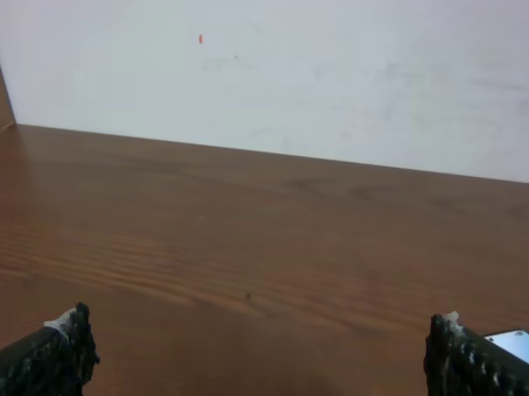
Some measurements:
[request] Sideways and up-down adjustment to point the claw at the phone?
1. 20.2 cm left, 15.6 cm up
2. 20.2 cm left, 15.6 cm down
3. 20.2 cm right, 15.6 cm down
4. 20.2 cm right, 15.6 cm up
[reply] 3
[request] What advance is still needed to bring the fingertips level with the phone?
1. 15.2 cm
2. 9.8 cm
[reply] 1
